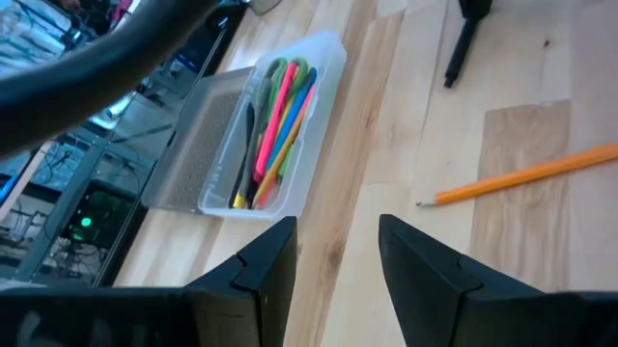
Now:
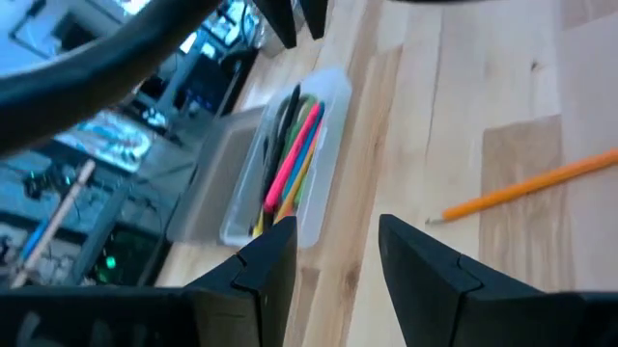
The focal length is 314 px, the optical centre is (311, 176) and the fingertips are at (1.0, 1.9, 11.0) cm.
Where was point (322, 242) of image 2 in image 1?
[305, 217]
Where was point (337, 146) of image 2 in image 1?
[327, 118]
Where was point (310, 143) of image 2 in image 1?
[299, 110]
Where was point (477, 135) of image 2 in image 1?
[478, 117]
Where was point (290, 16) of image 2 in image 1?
out of view
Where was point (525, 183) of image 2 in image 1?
[525, 171]
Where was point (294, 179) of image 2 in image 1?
[279, 149]
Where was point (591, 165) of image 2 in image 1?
[596, 157]
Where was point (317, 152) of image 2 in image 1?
[305, 122]
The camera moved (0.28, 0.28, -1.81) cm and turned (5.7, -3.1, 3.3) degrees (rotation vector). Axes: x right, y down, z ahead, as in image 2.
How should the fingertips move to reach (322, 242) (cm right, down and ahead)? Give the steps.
Match in image 1: (305, 217)
Lens distortion: small
Corrected for the turn = (305, 217) rotated by (-5.7, 3.1, -3.3) degrees = (325, 249)
Shift in y = 249 − 242 = 7 px, too small to triangulate
Depth ≈ 29.4 cm
Right of the camera = (x − centre x) × depth ÷ focal length = (322 − 311) × 29.4 ÷ 314 = 1.0 cm
Down from the camera = (y − centre y) × depth ÷ focal length = (242 − 176) × 29.4 ÷ 314 = 6.2 cm
Offset = (right, down, depth) − fingertips = (1.0, 6.2, 29.4) − (1.0, 1.9, 11.0) = (0.0, 4.3, 18.4) cm
Between the fingers? no
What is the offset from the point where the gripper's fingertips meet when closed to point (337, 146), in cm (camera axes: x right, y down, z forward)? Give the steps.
Match in image 1: (327, 118)
Lens distortion: small
Corrected for the turn = (327, 118) rotated by (-5.7, 3.1, -3.3) degrees = (341, 148)
Shift in x = 341 − 337 = 4 px, too small to triangulate
Depth ≈ 33.3 cm
Right of the camera = (x − centre x) × depth ÷ focal length = (337 − 311) × 33.3 ÷ 314 = 2.8 cm
Down from the camera = (y − centre y) × depth ÷ focal length = (146 − 176) × 33.3 ÷ 314 = -3.2 cm
Offset = (right, down, depth) − fingertips = (2.8, -3.2, 33.3) − (1.0, 1.9, 11.0) = (1.8, -5.1, 22.3) cm
Between the fingers? no
